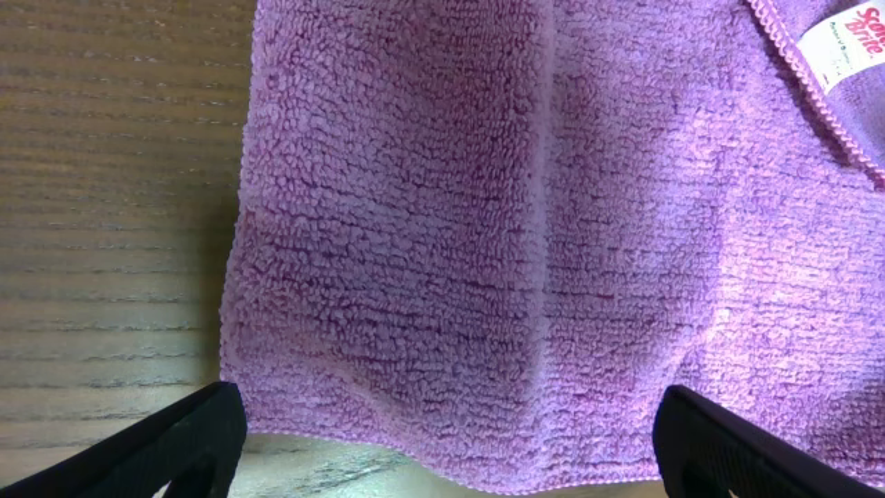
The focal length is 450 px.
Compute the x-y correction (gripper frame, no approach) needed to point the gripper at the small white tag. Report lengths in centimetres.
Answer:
13.7 right, then 6.8 up
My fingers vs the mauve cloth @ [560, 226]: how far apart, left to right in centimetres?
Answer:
3.5 right
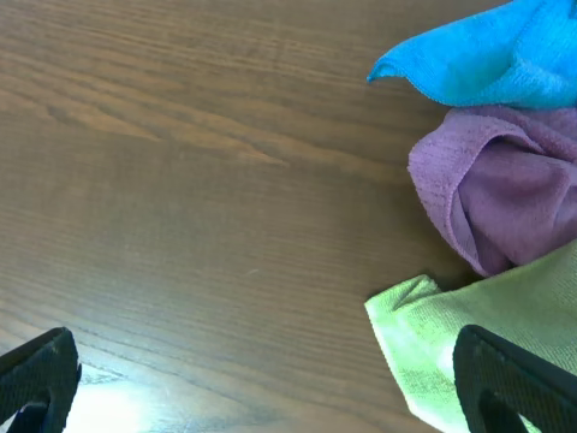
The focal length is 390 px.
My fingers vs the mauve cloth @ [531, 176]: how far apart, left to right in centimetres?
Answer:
17.6 right
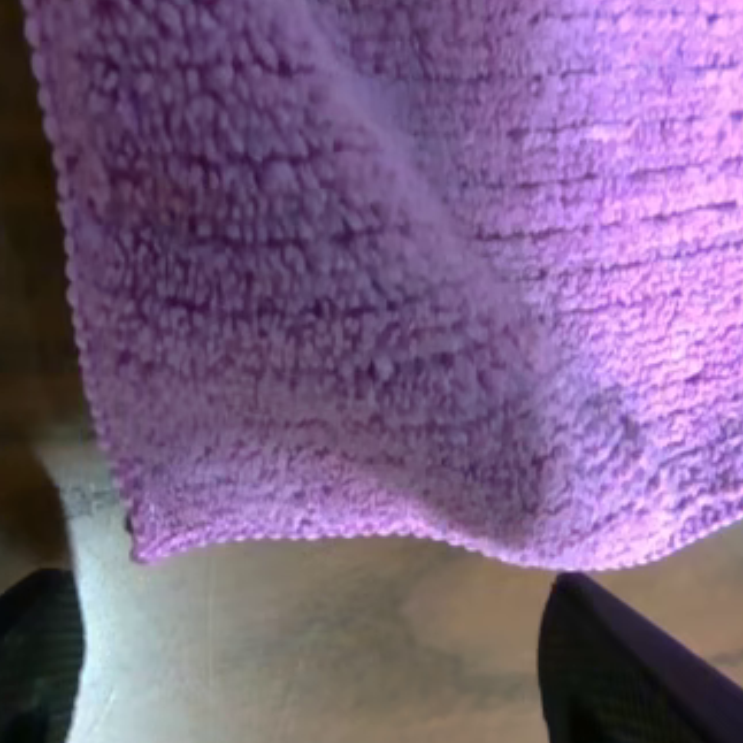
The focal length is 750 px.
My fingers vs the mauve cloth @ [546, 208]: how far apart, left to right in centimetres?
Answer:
3.6 right
